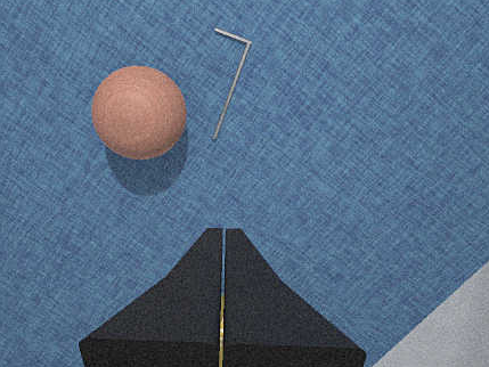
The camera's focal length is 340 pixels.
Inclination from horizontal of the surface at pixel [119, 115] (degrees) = 10
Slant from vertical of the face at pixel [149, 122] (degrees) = 66
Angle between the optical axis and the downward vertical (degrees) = 17
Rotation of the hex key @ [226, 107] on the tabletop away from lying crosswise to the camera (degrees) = 69
